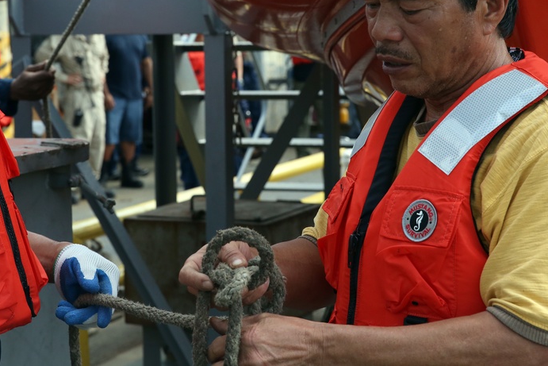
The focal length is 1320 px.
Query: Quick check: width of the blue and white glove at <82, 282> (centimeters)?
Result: 9 cm.
